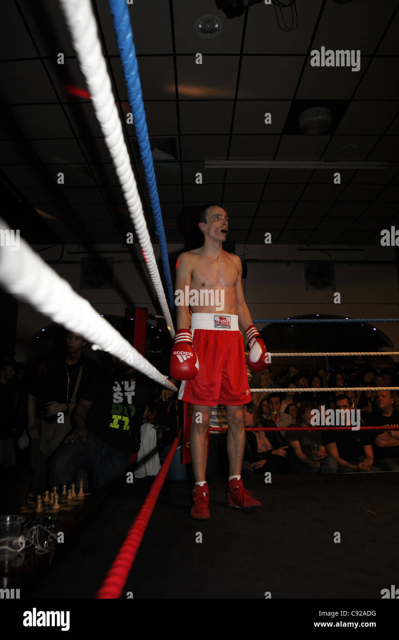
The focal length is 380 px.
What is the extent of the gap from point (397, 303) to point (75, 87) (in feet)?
18.3

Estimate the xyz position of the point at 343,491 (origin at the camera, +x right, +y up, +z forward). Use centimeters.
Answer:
(68, -82, 178)

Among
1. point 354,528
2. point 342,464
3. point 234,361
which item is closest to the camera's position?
point 354,528

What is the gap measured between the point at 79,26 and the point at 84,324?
325mm

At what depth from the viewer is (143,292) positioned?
6168mm

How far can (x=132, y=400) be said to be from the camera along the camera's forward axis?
253cm

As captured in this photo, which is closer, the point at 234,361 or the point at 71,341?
the point at 234,361

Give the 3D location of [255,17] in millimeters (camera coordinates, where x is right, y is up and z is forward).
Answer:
(387, 2093, 2604)

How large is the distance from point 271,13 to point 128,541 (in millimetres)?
3194

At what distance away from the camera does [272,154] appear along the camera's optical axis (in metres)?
3.99

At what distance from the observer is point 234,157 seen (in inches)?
159

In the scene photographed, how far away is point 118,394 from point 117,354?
191 centimetres

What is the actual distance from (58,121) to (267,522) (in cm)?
372

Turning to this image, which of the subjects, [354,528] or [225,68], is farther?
[225,68]

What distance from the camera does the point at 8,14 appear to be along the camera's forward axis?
8.34ft

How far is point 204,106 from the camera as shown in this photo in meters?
3.34

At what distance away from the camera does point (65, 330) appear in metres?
5.98

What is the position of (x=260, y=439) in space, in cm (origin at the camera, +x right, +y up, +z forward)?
(45, -88, 276)

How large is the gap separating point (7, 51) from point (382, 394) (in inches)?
149

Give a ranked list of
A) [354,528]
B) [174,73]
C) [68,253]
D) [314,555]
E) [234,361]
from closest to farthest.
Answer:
[314,555]
[354,528]
[234,361]
[174,73]
[68,253]

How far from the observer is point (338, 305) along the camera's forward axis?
20.5 ft

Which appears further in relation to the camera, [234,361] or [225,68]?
[225,68]

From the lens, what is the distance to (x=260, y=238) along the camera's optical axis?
6047 mm
